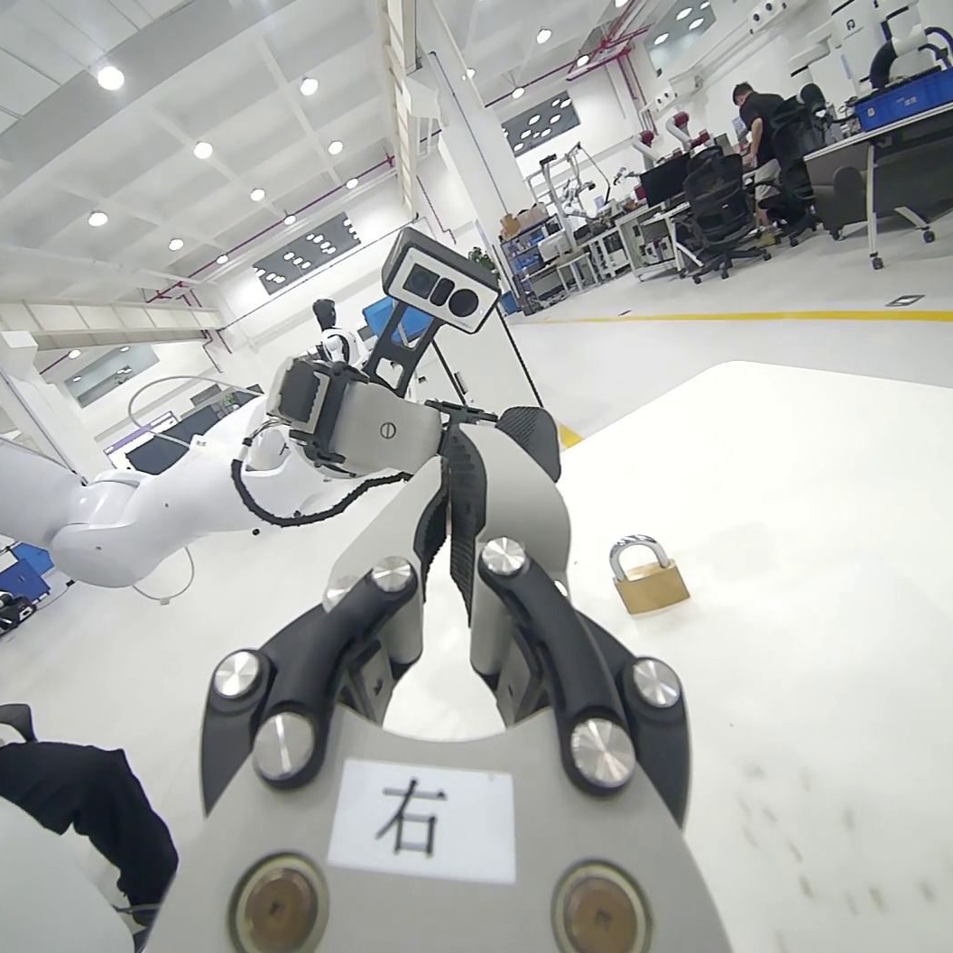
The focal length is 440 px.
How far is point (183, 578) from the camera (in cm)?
378.7
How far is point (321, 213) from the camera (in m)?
6.099
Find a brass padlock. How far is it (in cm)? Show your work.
Location: (648, 587)
Endpoints: (616, 586), (671, 561)
Apparent size = sqrt((671 - 616)^2 + (586 - 561)^2) = 60 px
Real size ≈ 4.2 cm
Distance = focal length * real size / apparent size = 440 * 4.2 / 60 = 30.8 cm
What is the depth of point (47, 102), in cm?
283.2
